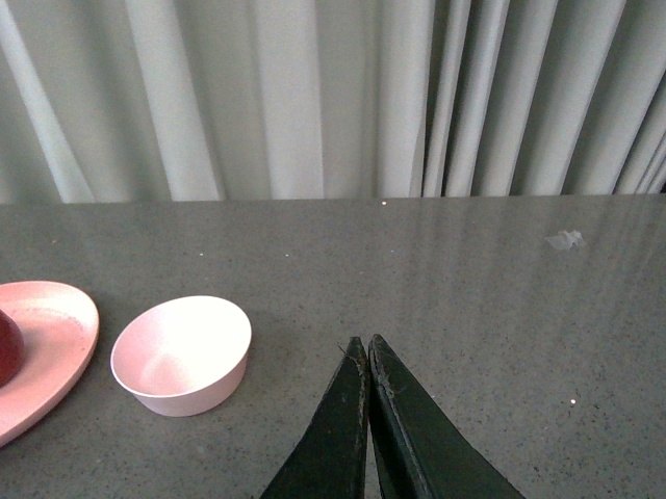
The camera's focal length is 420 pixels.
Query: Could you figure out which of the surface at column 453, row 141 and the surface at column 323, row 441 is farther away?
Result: The surface at column 453, row 141.
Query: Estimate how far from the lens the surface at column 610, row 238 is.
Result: 0.597 metres.
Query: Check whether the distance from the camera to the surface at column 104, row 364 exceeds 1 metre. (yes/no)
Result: No.
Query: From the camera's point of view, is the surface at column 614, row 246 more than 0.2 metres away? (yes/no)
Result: Yes.
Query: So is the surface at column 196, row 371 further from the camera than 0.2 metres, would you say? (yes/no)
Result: Yes.
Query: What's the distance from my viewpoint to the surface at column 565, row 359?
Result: 0.402 metres.
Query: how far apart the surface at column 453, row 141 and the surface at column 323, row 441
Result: 0.648 metres.
